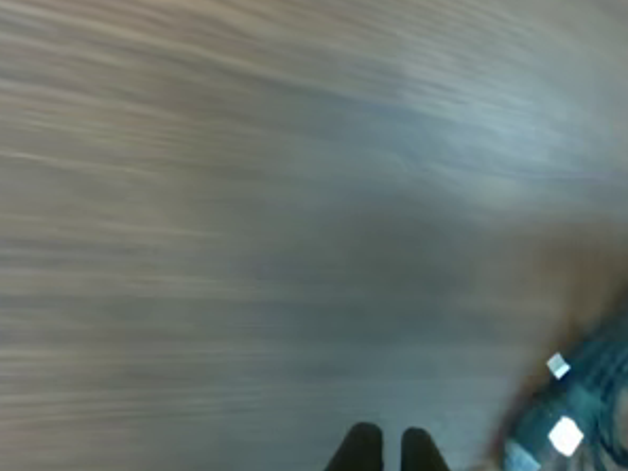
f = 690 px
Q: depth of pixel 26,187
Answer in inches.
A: 6.8
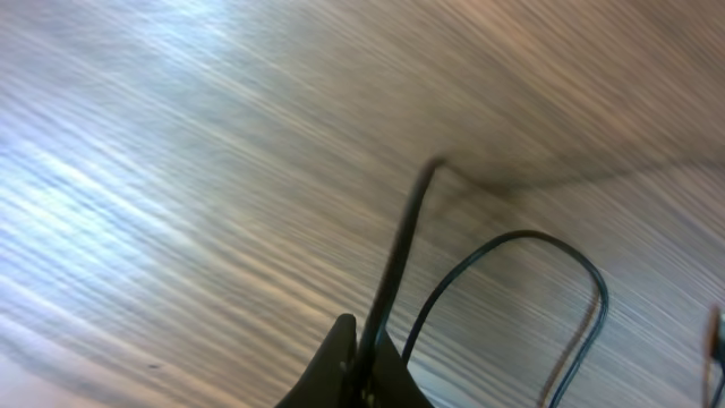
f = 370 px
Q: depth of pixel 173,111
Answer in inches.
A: 5.9
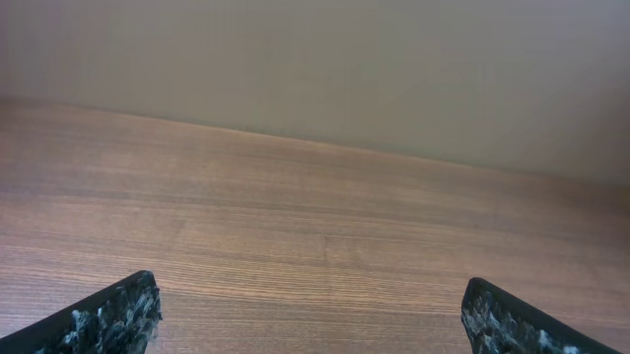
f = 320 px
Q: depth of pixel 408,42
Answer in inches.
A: 22.1
